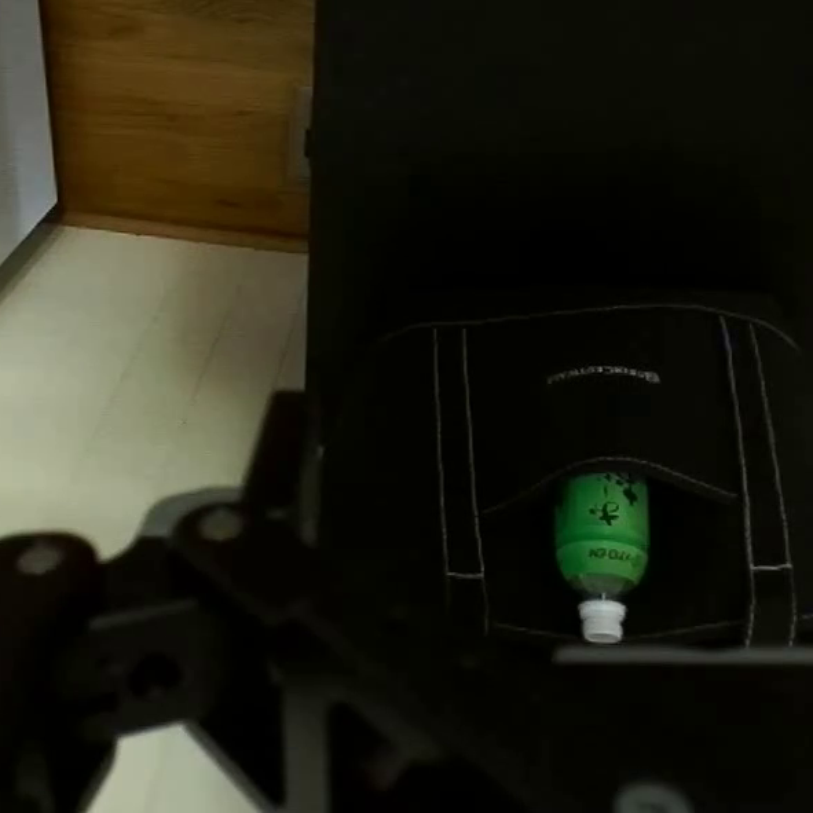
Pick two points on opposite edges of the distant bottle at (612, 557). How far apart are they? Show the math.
Actual size ≈ 5.9 cm
Edge pixels: (557, 557), (647, 557)
Size in the image = 647 − 557 = 90 px
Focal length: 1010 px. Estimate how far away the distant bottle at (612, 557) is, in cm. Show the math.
Distance from the camera = focal length × actual size ÷ size in the image = 1010 × 5.9 ÷ 90 = 66.2 cm
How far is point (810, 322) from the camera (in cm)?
87.1
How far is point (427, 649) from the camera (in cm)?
8.8
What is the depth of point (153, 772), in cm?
74.8
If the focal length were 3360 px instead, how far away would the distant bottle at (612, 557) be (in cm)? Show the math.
Distance from the camera = focal length × actual size ÷ size in the image = 3360 × 5.9 ÷ 90 = 220.3 cm
